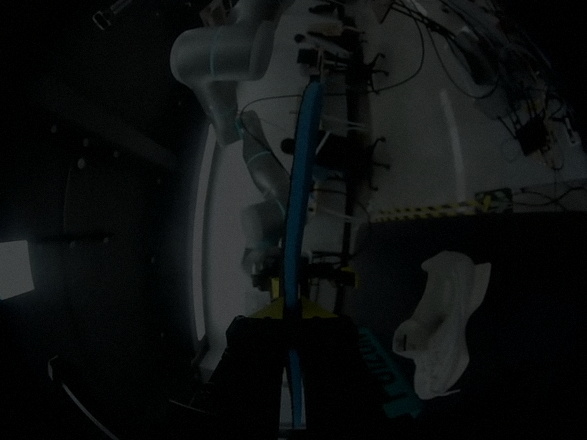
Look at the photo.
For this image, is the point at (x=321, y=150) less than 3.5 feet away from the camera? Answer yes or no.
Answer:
no
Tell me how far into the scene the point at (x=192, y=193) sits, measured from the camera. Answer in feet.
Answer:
9.0 feet, roughly.
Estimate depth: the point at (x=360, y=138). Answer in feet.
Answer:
It's roughly 9.2 feet from the lens.
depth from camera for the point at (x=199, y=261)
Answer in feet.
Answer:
Roughly 9.5 feet from the viewpoint.
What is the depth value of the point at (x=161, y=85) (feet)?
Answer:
About 6.7 feet.
